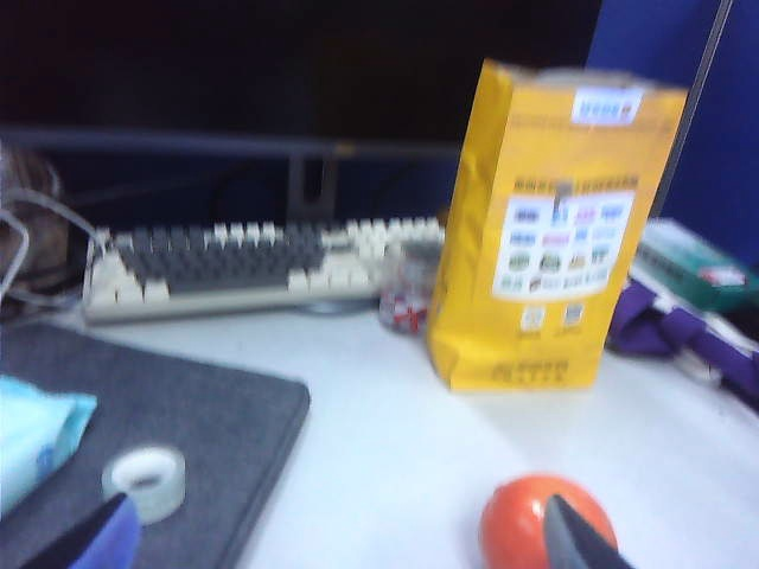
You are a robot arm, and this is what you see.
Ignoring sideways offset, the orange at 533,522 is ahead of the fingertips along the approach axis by 5 inches.
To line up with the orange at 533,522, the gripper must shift right.
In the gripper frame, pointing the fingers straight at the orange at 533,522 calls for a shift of 3 inches right and 7 inches down.
